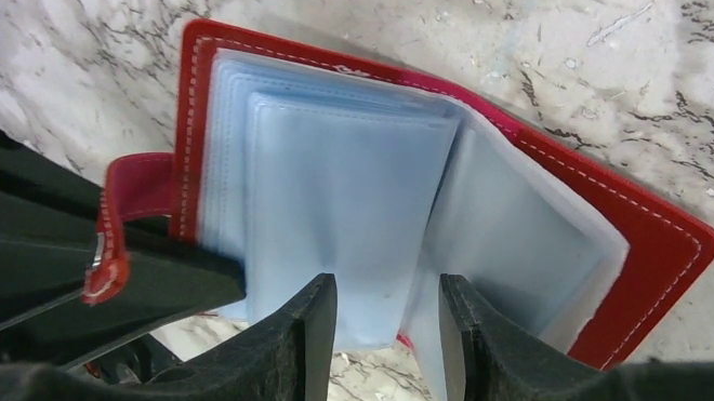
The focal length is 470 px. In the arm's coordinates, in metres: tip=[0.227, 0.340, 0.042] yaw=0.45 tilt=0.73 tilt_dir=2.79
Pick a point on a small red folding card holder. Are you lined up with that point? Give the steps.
Small red folding card holder: at (153, 178)
Going straight down, the gripper lands at: (415, 262)
Gap right in the picture ≈ -0.060 m
Gap up in the picture ≈ 0.035 m
Picture right, in the arm's axes = (cos(yaw), sin(yaw)) = (cos(0.45), sin(0.45)) = (0.900, 0.435)
Picture up, in the arm's axes = (-sin(yaw), cos(yaw)) = (-0.435, 0.900)
Move = gap right × picture right + gap up × picture up = -0.060 × (0.900, 0.435) + 0.035 × (-0.435, 0.900) = (-0.069, 0.005) m
New position = tip + move = (0.227, 0.340) + (-0.069, 0.005) = (0.158, 0.345) m
Length of the move = √((-0.069)² + 0.005²) = 0.069 m
Lined up (within 0.02 m)? 0.069 ≥ 0.02, so no
